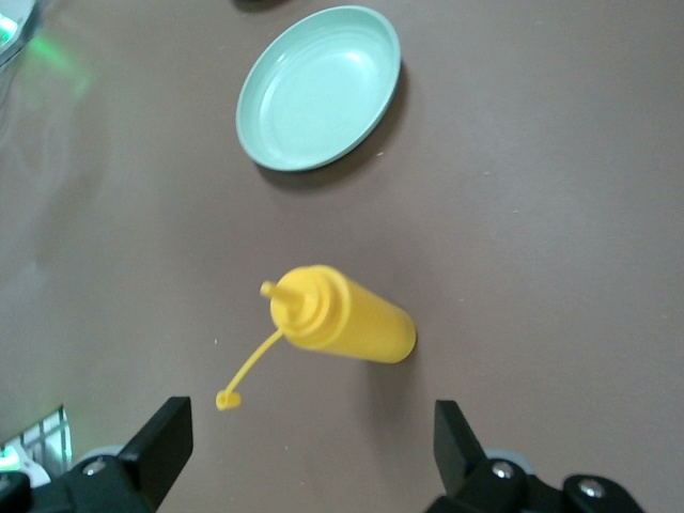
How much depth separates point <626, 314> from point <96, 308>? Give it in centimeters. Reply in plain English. The difference in camera distance, point <96, 308> minus point <626, 314>, is 26.0 cm.
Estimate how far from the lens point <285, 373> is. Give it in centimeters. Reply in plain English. The range from the camera to point <285, 373> is 38.4 cm.
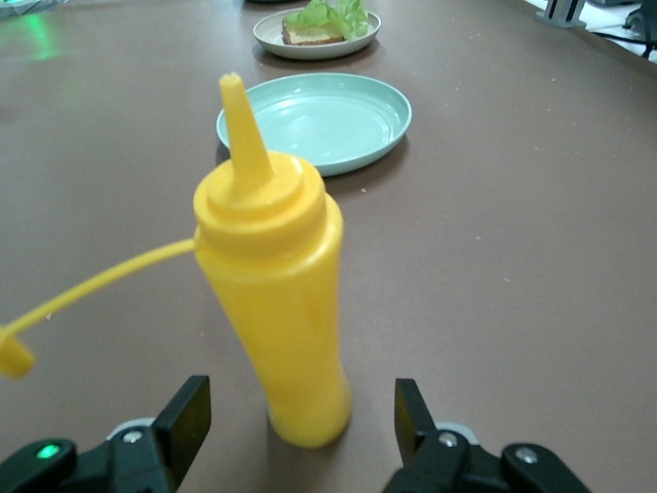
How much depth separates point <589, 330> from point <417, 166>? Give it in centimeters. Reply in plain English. The difference in camera distance, point <417, 166> minus point <589, 330>, is 13.2 cm.
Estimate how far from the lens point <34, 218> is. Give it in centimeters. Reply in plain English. The range from the camera to point <34, 218> is 34.9 cm.
